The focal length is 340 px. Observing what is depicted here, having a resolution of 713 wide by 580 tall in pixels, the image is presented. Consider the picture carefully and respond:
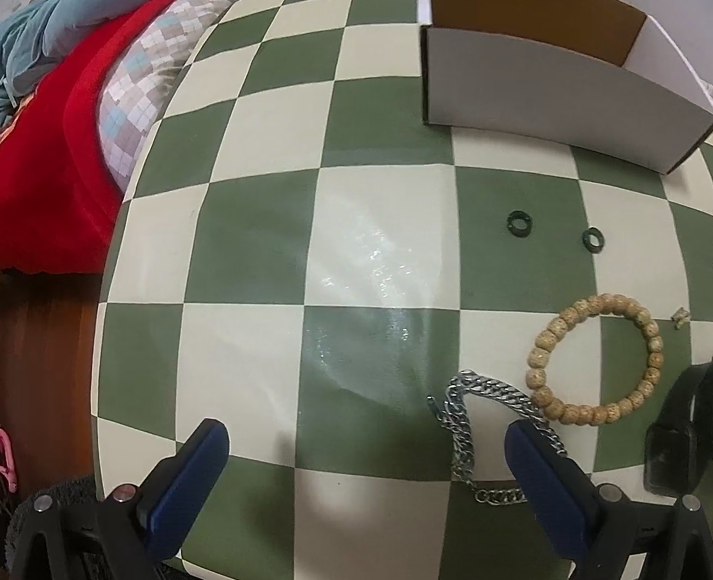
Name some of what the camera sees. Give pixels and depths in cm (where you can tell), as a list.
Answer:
- open white cardboard box [555, 60]
- wooden bead bracelet [596, 359]
- green-and-cream checked table [264, 236]: 17.8 cm
- heavy silver chain bracelet [464, 428]
- black band [684, 436]

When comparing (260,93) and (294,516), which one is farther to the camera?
(260,93)

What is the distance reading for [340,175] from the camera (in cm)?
18.0

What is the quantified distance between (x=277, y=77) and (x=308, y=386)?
8.73 inches

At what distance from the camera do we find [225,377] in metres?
0.162

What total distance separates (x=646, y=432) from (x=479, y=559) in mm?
112

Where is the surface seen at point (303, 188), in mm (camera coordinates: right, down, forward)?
(-30, -57, 182)

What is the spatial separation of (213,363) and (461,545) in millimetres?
158

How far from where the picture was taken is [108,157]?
0.268m

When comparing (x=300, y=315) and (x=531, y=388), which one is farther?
(x=300, y=315)

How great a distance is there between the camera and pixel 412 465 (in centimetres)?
13.7

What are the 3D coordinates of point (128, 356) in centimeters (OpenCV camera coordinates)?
(-14.6, 3.9, 17.6)

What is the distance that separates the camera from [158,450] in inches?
6.23

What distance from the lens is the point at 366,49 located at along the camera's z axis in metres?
0.209

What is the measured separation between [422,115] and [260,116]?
11.0 centimetres

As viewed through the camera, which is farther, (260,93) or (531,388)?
(260,93)

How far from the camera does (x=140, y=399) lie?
168 mm

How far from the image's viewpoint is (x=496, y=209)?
0.161 m
